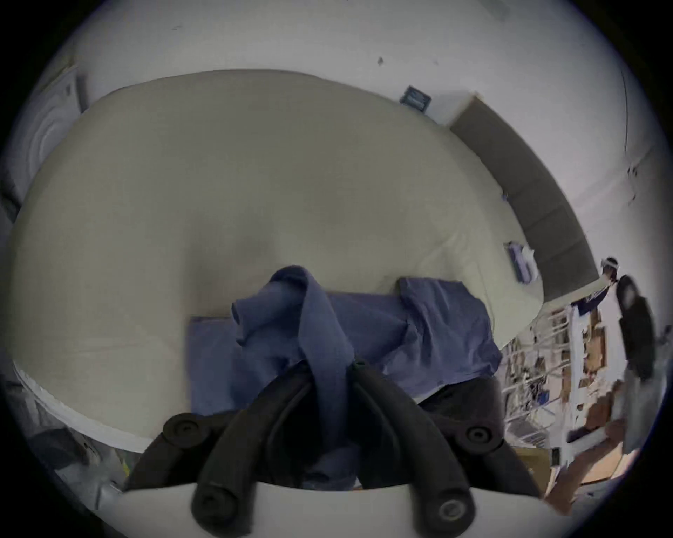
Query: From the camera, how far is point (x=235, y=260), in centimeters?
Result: roughly 21.3 centimeters
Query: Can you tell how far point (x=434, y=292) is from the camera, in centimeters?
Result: roughly 28.7 centimeters
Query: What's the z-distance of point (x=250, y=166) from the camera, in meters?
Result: roughly 0.272 meters
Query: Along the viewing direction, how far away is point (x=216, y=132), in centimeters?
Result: roughly 27.8 centimeters
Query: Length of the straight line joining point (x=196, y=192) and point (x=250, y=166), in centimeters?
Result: roughly 9.5 centimeters
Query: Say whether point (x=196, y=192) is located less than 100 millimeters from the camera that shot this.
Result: no
